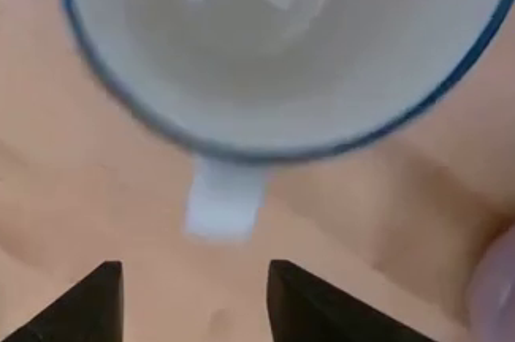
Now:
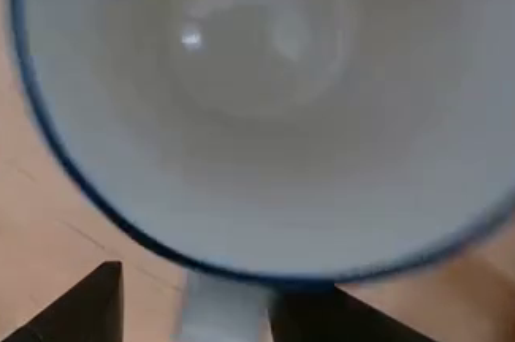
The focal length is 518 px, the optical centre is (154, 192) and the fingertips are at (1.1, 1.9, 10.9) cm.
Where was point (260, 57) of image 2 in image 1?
[255, 6]
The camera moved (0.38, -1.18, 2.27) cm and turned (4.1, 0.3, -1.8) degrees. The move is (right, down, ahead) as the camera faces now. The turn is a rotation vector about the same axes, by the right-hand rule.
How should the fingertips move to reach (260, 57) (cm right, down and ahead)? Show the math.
In image 1: (255, 6)
Lens distortion: small, but the point shifts too little to triangulate reliably
Estimated depth ~ 16.6 cm
Right of the camera = (x - centre x) * depth / focal length = (260 - 154) * 16.6 / 518 = 3.4 cm
Down from the camera = (y - centre y) * depth / focal length = (57 - 192) * 16.6 / 518 = -4.3 cm
Offset = (right, down, depth) - fingertips = (3.4, -4.3, 16.6) - (1.1, 1.9, 10.9) = (2.3, -6.2, 5.7) cm
If I closed now, would that point be between the fingertips? no
